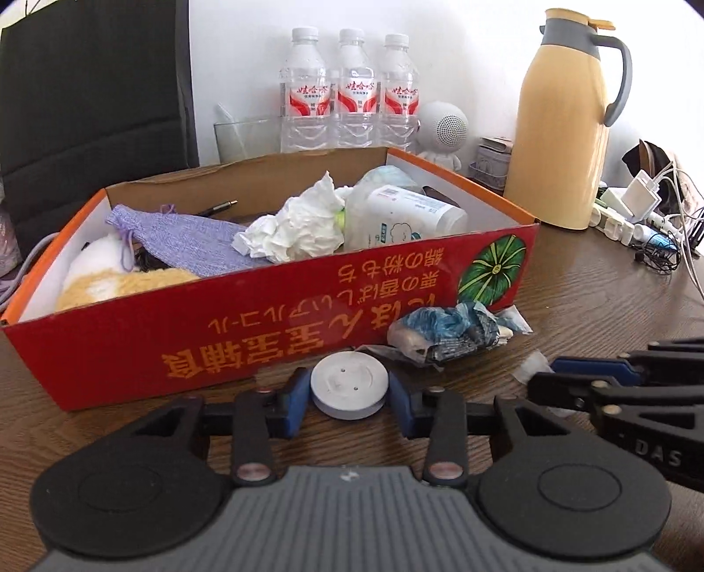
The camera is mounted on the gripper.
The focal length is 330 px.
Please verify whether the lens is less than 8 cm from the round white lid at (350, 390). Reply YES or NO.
NO
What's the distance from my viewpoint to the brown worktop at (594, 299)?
24.3 cm
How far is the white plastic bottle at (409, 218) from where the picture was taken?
21.0 cm
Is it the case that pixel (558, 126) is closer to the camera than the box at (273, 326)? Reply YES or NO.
NO
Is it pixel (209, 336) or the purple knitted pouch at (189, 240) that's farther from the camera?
the purple knitted pouch at (189, 240)
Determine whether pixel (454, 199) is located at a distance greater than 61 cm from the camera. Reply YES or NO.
NO
